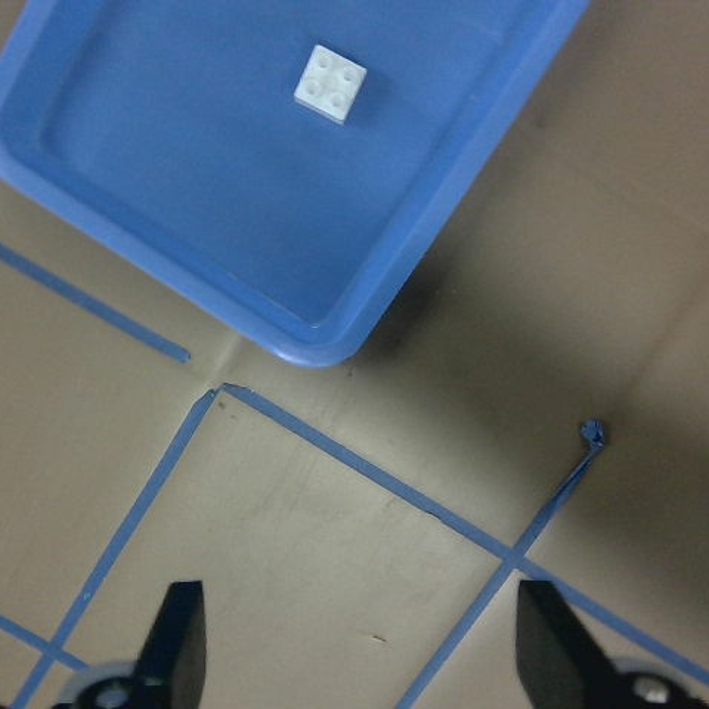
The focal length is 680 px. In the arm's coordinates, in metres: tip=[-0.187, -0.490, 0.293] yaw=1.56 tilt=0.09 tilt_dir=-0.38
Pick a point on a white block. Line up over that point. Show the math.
White block: pixel (330, 81)
Where the gripper would land: (345, 360)
Gap right in the image ~ -0.010 m
Gap up in the image ~ 0.171 m
Image right, in the arm's axes = (cos(yaw), sin(yaw)) = (cos(1.56), sin(1.56)) = (0.011, 1.000)
Image up, in the arm's axes = (-sin(yaw), cos(yaw)) = (-1.000, 0.011)
Move = gap right * image right + gap up * image up = -0.010 * (0.011, 1.000) + 0.171 * (-1.000, 0.011) = (-0.171, -0.008) m
Target = tip + move = (-0.187, -0.490) + (-0.171, -0.008) = (-0.358, -0.498) m
Length of the move = sqrt((-0.171)**2 + (-0.008)**2) = 0.171 m
Lined up before the move (within 0.02 m)? 0.171 >= 0.02, so no
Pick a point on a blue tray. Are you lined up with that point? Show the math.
Blue tray: pixel (146, 118)
Where the gripper would land: (345, 360)
Gap right in the image ~ -0.125 m
Gap up in the image ~ 0.155 m
Image right, in the arm's axes = (cos(yaw), sin(yaw)) = (cos(1.56), sin(1.56)) = (0.011, 1.000)
Image up, in the arm's axes = (-sin(yaw), cos(yaw)) = (-1.000, 0.011)
Move = gap right * image right + gap up * image up = -0.125 * (0.011, 1.000) + 0.155 * (-1.000, 0.011) = (-0.156, -0.123) m
Target = tip + move = (-0.187, -0.490) + (-0.156, -0.123) = (-0.343, -0.613) m
Length of the move = sqrt((-0.156)**2 + (-0.123)**2) = 0.199 m
Lined up (within 0.02 m)? 0.199 >= 0.02, so no
